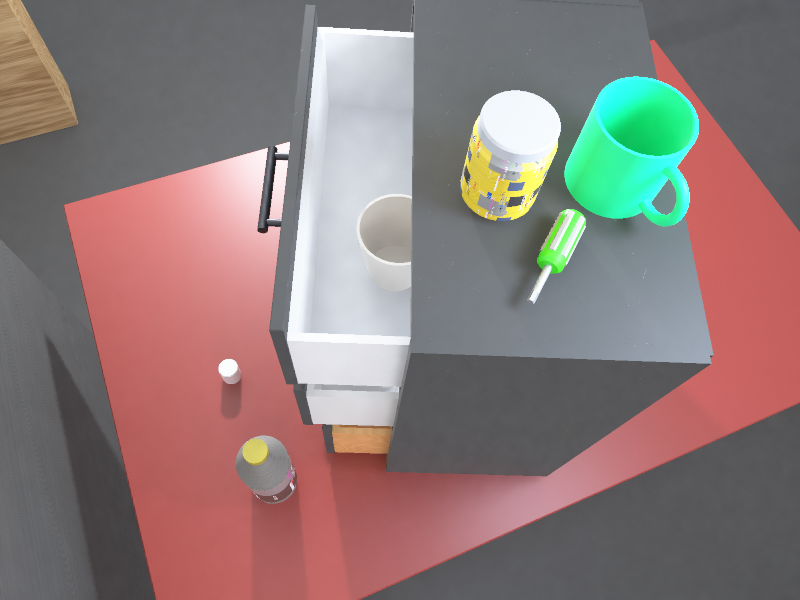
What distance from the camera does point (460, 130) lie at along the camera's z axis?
62.3 centimetres

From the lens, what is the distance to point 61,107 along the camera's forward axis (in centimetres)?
204.6

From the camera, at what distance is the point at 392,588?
5.230ft

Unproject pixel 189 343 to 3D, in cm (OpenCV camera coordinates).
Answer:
(-34.3, 7.1, 105.6)

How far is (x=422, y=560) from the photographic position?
93.6 cm

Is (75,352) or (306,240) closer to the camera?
(306,240)

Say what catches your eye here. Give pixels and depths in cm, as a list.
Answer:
- cup [387,240]: 73.8 cm
- cylinder [229,371]: 100.1 cm

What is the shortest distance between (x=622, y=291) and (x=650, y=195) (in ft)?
0.291

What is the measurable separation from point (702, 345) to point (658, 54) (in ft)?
3.525

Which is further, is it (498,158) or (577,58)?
(577,58)

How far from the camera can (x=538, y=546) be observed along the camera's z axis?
5.433 ft

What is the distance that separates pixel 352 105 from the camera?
2.740 feet

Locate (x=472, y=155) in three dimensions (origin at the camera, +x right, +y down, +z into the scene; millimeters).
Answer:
(59, -118, 531)

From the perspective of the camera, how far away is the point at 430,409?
0.671 meters

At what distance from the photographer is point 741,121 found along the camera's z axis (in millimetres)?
2312

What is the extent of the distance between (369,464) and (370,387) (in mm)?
195

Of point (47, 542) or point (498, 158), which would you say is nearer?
point (498, 158)

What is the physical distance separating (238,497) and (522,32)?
2.415ft
